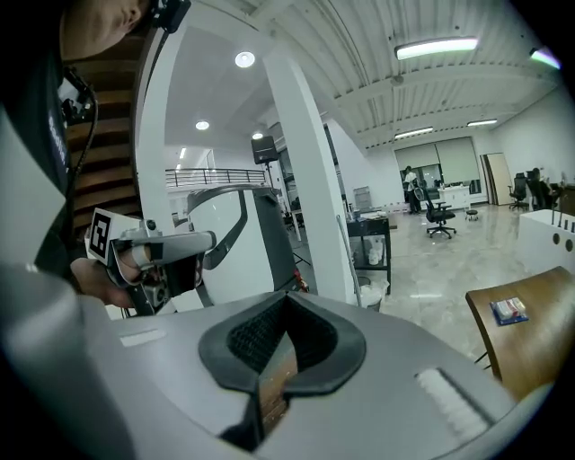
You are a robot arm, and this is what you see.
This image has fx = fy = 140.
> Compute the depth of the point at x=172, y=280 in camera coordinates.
About 6.1 in.
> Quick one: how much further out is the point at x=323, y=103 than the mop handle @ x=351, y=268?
by 38.5 in
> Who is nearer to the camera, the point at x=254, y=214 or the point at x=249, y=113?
Pretty sure it's the point at x=254, y=214.
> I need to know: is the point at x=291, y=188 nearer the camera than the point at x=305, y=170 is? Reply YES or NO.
NO
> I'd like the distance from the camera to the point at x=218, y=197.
The point at x=218, y=197 sits about 29.5 in away.
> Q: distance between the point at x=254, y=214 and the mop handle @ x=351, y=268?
About 28.9 in.
